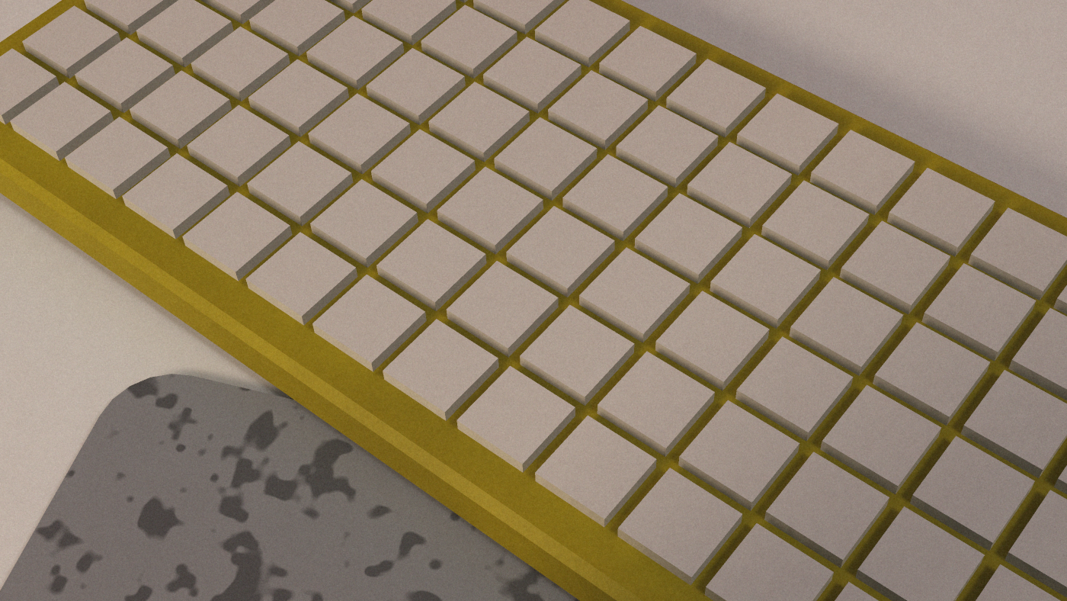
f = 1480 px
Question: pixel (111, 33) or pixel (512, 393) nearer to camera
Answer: pixel (512, 393)

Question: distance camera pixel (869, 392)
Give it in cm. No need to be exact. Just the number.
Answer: 28

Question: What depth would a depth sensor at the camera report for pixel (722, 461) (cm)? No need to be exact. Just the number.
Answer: 27

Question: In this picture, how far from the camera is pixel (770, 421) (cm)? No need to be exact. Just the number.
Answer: 28

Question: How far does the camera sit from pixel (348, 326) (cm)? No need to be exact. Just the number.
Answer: 30

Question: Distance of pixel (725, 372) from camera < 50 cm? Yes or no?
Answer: Yes.

